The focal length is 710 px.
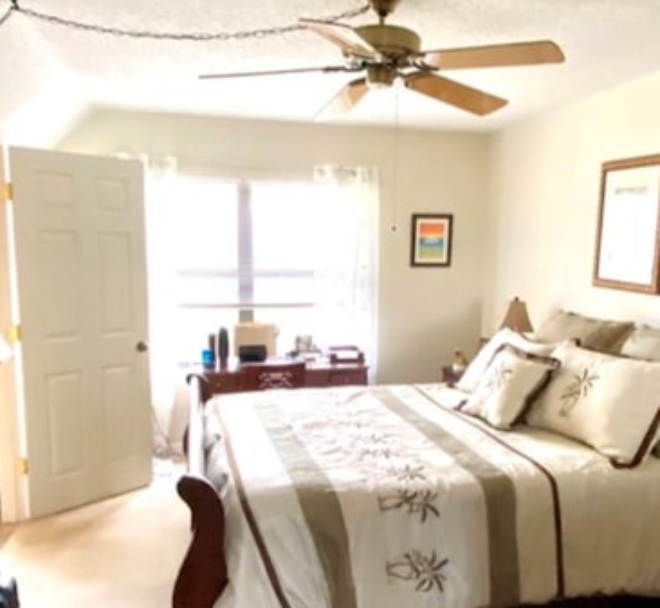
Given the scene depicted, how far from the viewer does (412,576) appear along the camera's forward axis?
214cm

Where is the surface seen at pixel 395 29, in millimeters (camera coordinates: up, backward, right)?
(888, -2435, 218)

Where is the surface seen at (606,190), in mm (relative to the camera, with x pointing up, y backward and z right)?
(610, -3942, 1521)

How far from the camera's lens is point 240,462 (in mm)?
2468

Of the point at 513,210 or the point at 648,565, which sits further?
the point at 513,210

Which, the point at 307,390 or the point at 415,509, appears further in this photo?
the point at 307,390

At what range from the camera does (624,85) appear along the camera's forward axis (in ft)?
12.6

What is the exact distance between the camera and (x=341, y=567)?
6.83 feet

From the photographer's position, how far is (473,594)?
218 cm

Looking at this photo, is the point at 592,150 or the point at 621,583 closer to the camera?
the point at 621,583

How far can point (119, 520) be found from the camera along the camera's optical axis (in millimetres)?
3817

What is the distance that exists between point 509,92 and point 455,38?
1081mm

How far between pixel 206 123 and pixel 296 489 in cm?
337

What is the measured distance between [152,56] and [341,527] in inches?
95.1

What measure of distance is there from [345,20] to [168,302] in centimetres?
253

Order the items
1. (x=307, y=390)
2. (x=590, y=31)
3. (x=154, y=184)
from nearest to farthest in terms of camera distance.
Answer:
(x=590, y=31)
(x=307, y=390)
(x=154, y=184)

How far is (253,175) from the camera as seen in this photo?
508cm

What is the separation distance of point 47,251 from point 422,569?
281 centimetres

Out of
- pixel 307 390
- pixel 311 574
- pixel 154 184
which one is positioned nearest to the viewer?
pixel 311 574

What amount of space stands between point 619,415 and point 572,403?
0.26 m

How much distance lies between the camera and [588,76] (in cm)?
372

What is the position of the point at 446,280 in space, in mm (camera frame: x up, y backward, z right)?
(164, -5413, 889)

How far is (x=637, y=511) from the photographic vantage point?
7.75 ft
